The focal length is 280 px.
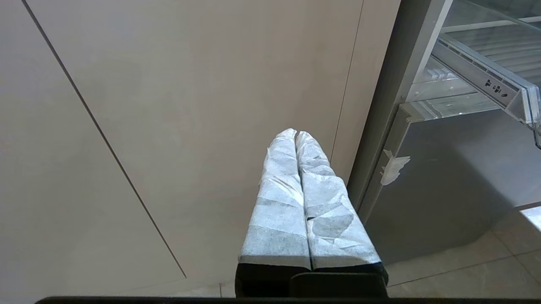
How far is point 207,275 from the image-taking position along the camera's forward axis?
3.497 feet

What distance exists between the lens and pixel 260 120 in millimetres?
591

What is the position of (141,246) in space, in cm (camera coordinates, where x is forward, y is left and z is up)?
(82.9, 39.4, -27.8)

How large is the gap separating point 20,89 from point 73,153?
148mm

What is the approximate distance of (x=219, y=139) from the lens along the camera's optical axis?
606mm

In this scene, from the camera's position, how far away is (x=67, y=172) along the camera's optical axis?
22.76 inches

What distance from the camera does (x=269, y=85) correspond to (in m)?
0.539

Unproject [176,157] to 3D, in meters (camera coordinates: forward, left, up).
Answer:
(0.615, 0.211, -0.005)

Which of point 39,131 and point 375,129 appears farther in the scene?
point 375,129

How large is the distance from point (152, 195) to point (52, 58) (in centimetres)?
36.3

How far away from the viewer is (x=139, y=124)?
0.536 meters

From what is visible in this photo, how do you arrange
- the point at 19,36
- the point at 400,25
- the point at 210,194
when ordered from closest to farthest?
1. the point at 19,36
2. the point at 400,25
3. the point at 210,194

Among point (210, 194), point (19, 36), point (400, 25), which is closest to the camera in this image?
point (19, 36)

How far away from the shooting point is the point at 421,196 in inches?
31.07

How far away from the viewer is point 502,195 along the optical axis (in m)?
0.878

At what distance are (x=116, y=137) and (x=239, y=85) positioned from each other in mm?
267

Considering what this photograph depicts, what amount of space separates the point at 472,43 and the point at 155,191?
76.3 cm

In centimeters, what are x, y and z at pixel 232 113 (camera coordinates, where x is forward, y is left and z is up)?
(56.5, 8.0, 8.6)

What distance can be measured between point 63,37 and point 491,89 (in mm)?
681

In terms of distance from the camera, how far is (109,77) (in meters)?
0.461

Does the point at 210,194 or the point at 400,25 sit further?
the point at 210,194

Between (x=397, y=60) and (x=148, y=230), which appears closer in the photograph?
(x=397, y=60)

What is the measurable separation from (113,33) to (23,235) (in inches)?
23.48
